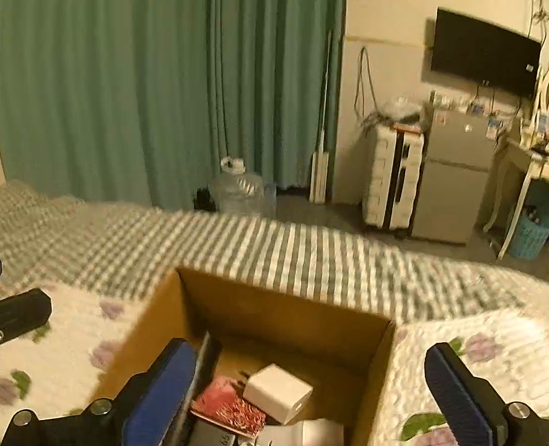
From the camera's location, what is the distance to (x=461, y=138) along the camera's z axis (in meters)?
1.438

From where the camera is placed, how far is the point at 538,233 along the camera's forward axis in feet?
4.603

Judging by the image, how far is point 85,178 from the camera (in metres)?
1.189

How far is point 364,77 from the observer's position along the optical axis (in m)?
1.803

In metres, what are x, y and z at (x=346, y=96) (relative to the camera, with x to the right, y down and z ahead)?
(0.451, -0.839, 1.899)

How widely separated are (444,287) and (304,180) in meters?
1.927

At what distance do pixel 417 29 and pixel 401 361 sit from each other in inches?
78.50

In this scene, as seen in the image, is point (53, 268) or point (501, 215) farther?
point (501, 215)

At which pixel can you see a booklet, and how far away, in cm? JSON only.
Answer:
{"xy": [230, 410], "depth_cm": 25.3}

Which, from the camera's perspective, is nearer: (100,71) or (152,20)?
(100,71)

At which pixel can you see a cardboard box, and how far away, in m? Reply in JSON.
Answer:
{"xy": [271, 311], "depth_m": 0.297}

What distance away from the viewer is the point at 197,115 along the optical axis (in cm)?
204.2

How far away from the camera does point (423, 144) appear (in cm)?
153.6

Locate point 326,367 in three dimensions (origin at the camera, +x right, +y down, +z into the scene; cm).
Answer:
(5.4, 15.7, 31.2)

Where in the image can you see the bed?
(489,372)

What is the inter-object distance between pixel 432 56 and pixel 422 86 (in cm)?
21.8

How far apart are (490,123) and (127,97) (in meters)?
1.879

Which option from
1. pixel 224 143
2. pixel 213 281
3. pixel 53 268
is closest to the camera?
pixel 213 281

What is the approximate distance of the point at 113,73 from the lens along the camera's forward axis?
1191 millimetres

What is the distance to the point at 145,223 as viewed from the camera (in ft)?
1.856
